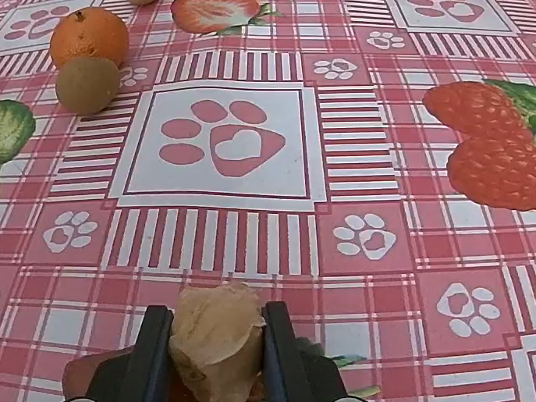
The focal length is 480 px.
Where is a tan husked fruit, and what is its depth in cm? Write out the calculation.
Position in the image: (88, 82)
Edge pixels: (87, 56), (87, 115)
Size in the image = 115 - 56 = 59 px
Actual size ≈ 2.5 cm
Depth = focal length · actual size / size in the image = 480 · 2.5 / 59 = 20.3 cm
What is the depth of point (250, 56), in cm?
22.2
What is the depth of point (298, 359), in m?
0.090
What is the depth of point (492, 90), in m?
0.189
